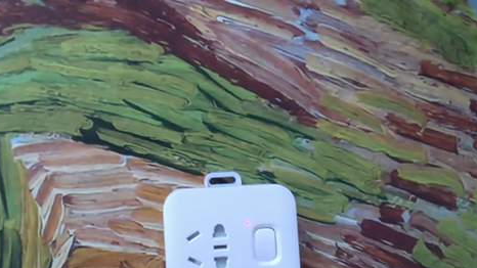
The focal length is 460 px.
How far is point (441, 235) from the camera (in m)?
0.285
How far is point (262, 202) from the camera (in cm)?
25.1
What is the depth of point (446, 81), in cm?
28.8
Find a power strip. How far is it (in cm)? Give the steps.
Location: (231, 229)
Opposite edges: (165, 251), (297, 243)
Apparent span = sqrt((297 - 165)^2 + (251 - 243)^2) = 132 px
Real span: about 7.2 cm
Depth = focal length * real span / apparent span = 460 * 7.2 / 132 = 25.1 cm
